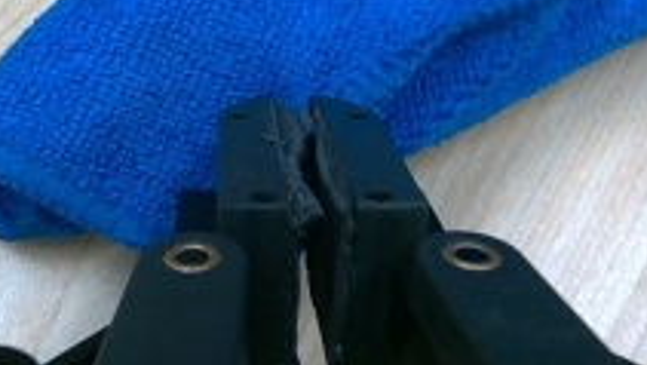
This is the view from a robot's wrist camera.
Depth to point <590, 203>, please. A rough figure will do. approximately 14 centimeters
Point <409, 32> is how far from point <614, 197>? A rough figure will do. approximately 5 centimeters
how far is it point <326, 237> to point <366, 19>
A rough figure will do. approximately 5 centimeters
